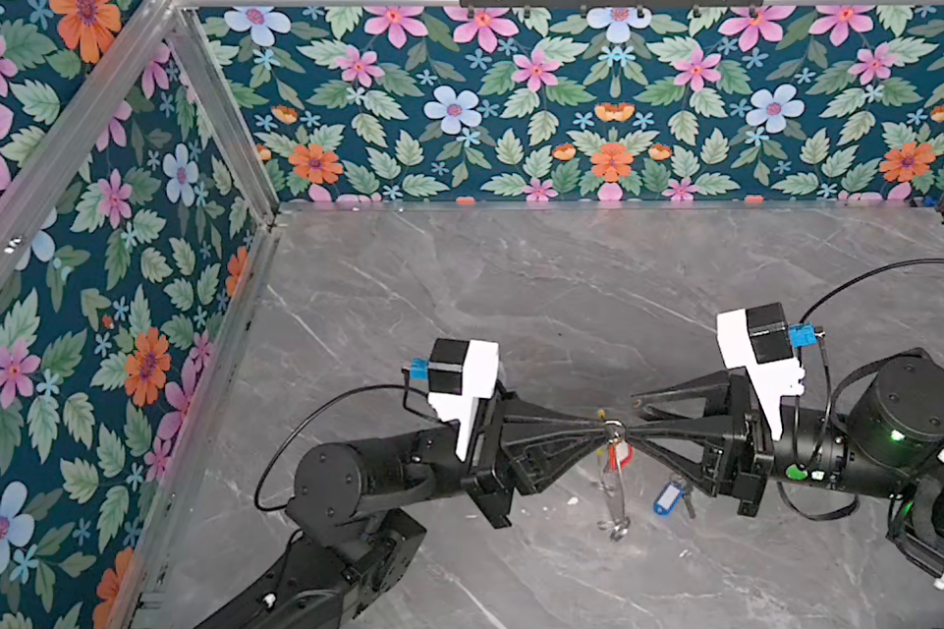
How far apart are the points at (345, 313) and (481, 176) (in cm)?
32.4
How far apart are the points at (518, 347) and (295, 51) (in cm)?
53.5
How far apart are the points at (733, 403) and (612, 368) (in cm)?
51.7
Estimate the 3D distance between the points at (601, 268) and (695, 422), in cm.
64.7
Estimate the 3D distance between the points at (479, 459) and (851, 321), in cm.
74.1
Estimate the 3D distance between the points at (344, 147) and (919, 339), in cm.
94.5
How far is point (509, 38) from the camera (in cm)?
102.8
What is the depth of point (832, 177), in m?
1.23
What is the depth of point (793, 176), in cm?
122.9
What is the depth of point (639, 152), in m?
1.19
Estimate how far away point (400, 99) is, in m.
1.10
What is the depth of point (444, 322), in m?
1.08
